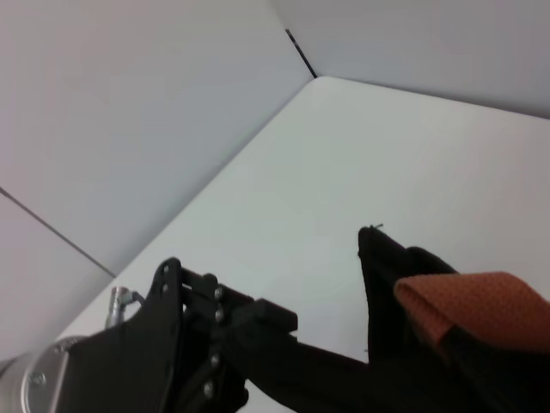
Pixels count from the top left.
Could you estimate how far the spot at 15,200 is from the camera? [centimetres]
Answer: It's about 61.9cm away.
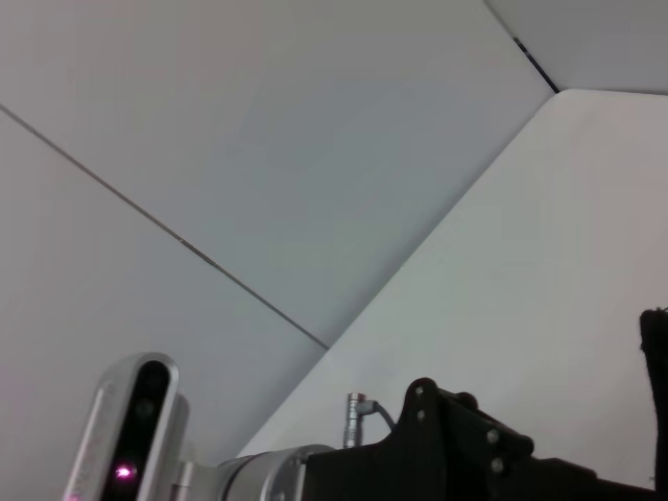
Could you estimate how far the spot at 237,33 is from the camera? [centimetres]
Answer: It's about 61.9cm away.
